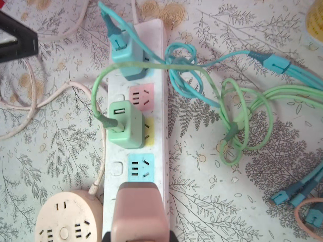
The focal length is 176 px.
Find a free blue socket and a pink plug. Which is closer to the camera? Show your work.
Free blue socket: pixel (140, 166), depth ≈ 21.0 cm
Pink plug: pixel (140, 223), depth ≈ 7.3 cm
Depths: 7.3 < 21.0
Closer: pink plug
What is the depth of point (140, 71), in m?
0.21
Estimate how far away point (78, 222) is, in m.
0.23
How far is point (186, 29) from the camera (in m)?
0.25
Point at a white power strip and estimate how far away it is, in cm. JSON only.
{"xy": [159, 131], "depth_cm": 20.9}
